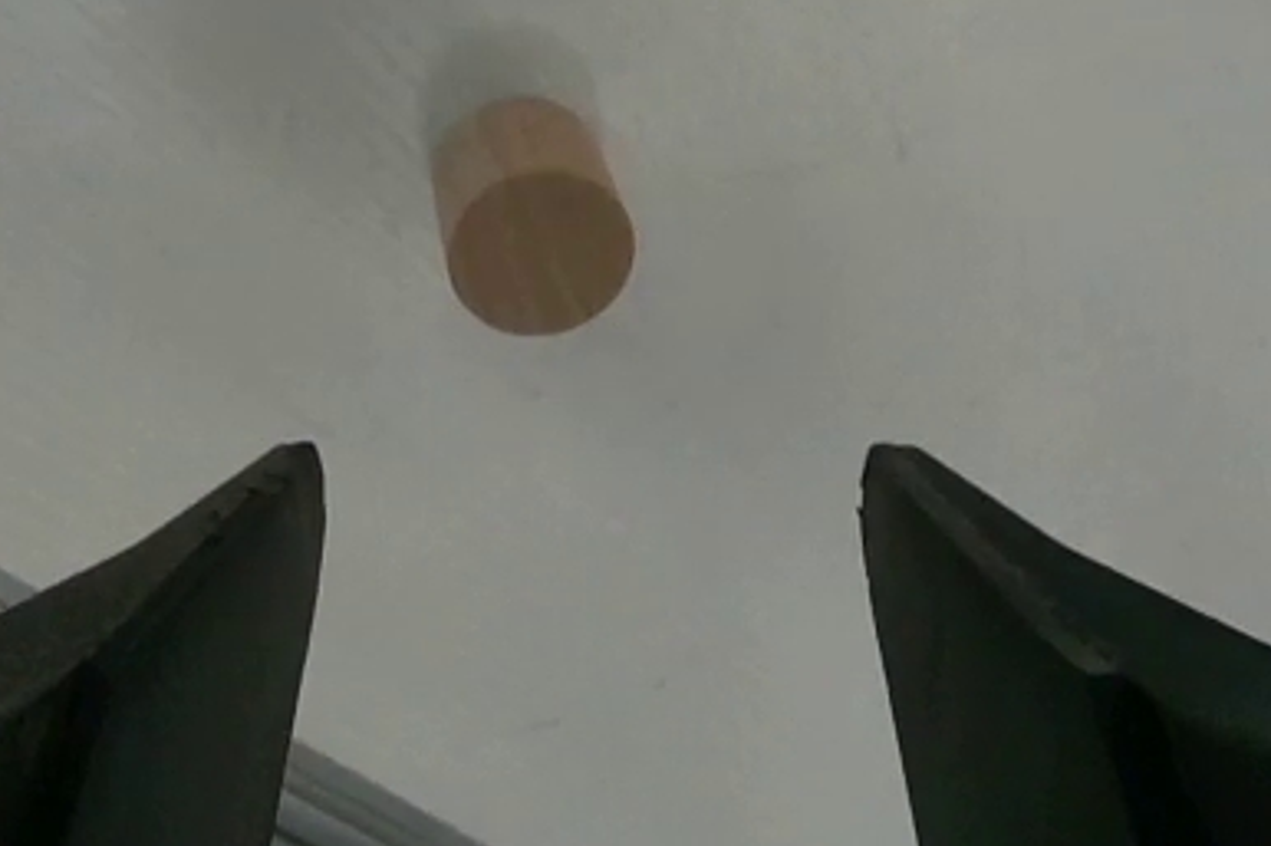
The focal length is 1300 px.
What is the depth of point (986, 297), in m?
0.25
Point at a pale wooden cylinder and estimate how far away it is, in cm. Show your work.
Location: (538, 235)
Edge pixels: (482, 111), (573, 326)
Size in pixels = √((573 - 482)² + (326 - 111)²) = 233 px
Physical size ≈ 3.7 cm
Depth = focal length · physical size / size in pixels = 1300 · 3.7 / 233 = 20.6 cm
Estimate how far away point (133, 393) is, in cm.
22.5
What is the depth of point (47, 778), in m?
0.07
